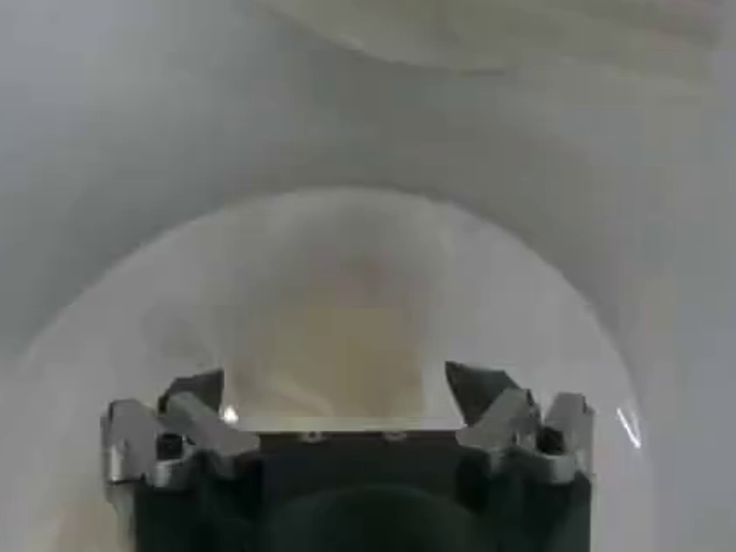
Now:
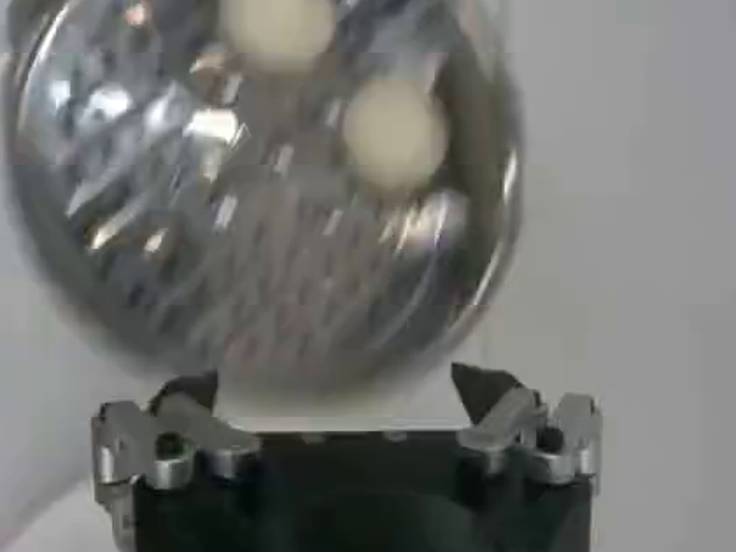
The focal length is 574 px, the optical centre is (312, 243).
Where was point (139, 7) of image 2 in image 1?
out of view
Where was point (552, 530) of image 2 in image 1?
on the gripper
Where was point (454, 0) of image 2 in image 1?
out of view
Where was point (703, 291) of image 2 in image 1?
out of view
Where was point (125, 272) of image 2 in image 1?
out of view
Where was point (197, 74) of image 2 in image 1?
out of view
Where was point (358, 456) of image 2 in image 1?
on the gripper
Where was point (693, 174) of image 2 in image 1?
out of view
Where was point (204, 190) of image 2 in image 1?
out of view
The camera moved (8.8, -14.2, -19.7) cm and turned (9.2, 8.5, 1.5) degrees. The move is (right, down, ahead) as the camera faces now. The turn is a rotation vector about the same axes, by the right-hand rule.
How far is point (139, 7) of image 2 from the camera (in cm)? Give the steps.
In image 1: out of view, so can't triangulate
Depth ≈ 33.9 cm
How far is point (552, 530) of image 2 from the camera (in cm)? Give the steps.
In image 1: it moves with the camera, so can't triangulate
Depth ≈ 11.9 cm
